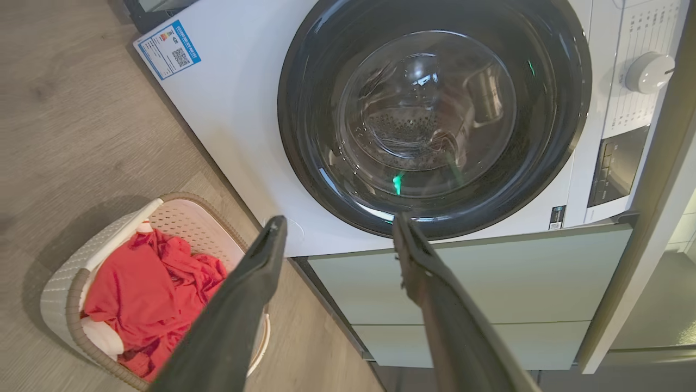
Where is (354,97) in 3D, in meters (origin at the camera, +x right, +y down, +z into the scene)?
(0.014, -0.153, 0.454)

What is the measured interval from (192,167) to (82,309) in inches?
12.53

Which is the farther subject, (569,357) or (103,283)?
(569,357)

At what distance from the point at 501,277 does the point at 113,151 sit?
87.5 cm

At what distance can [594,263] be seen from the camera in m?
0.580

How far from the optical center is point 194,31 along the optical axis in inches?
16.76

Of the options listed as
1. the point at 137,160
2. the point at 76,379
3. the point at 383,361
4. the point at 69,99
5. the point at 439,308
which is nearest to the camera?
the point at 439,308

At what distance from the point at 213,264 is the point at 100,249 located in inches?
8.51

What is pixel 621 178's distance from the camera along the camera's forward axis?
0.441 meters

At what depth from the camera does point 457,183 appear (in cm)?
49.6

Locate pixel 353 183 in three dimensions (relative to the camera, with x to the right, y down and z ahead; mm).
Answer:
(14, -7, 525)

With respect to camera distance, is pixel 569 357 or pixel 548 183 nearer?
pixel 548 183

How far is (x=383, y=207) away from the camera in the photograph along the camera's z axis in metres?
0.538

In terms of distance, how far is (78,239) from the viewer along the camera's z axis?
370mm

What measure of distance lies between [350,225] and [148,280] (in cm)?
36.2

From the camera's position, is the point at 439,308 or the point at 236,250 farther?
the point at 236,250

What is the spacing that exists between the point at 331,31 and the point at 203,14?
214mm

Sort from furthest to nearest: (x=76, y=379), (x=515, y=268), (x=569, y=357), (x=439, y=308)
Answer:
1. (x=569, y=357)
2. (x=515, y=268)
3. (x=76, y=379)
4. (x=439, y=308)

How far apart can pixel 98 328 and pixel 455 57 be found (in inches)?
24.18

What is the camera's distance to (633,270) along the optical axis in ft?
1.793

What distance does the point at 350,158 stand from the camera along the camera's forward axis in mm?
509

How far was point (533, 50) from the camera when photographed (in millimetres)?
326

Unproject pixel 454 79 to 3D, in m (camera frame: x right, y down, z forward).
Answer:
(0.165, -0.164, 0.403)
